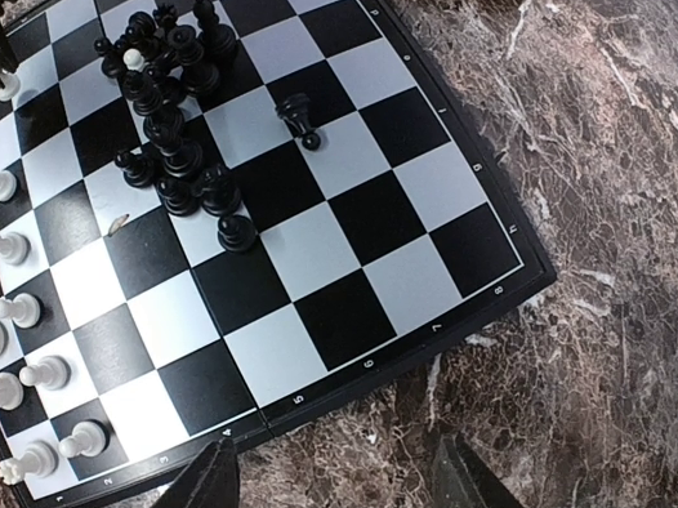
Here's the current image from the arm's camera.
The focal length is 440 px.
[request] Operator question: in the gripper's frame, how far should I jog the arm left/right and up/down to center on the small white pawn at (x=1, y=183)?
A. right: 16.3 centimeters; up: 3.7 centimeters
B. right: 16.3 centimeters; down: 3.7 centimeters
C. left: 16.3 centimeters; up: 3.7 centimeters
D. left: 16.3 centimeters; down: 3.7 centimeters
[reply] C
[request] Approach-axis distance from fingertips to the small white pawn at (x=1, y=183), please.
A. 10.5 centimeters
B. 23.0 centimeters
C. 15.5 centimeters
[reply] A
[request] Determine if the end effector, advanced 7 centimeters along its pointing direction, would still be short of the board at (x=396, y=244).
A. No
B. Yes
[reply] B
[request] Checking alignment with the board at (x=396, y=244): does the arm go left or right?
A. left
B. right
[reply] B
